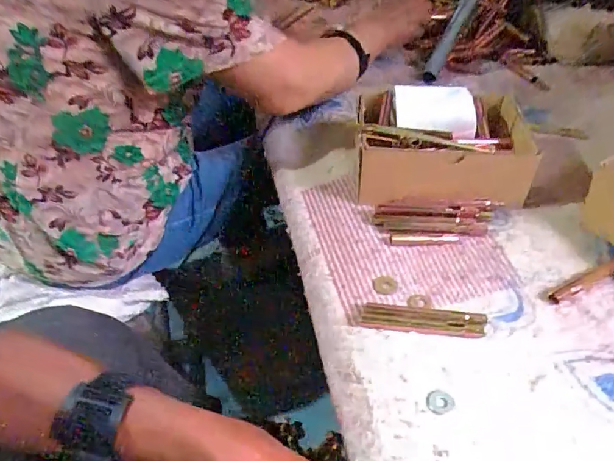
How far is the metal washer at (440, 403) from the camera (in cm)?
36.0
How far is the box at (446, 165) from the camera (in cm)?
52.9
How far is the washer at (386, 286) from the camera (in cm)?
44.6
